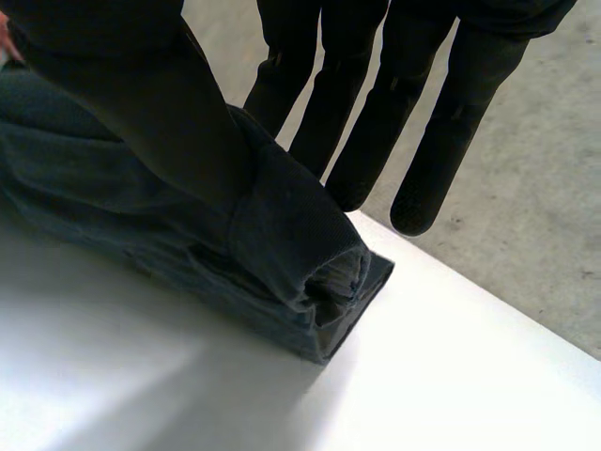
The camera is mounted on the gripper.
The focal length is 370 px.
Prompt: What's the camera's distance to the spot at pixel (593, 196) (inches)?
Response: 22.1 inches

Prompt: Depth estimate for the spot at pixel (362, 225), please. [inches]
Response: 24.7 inches

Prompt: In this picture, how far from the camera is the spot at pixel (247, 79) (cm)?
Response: 79.2 centimetres

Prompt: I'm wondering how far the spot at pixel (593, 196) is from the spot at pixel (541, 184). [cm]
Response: 7.0 centimetres

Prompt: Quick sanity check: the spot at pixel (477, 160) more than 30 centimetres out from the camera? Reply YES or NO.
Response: YES

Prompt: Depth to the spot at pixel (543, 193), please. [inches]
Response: 23.3 inches

